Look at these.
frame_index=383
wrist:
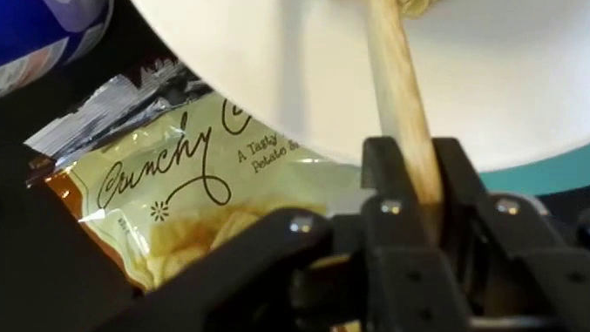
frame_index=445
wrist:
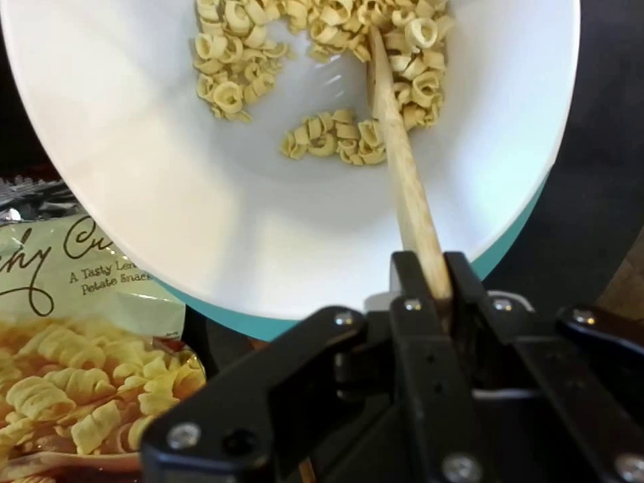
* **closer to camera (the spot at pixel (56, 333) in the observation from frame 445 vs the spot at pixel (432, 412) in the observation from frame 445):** spot at pixel (432, 412) in the observation from frame 445
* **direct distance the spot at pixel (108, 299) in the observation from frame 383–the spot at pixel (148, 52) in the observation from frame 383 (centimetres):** 21.4
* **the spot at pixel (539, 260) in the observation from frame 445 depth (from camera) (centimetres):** 46.1
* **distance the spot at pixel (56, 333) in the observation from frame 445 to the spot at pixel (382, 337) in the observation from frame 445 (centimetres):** 33.5
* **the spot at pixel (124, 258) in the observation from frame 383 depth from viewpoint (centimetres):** 43.6
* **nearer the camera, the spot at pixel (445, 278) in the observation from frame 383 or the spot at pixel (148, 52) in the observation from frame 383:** spot at pixel (445, 278) in the observation from frame 383
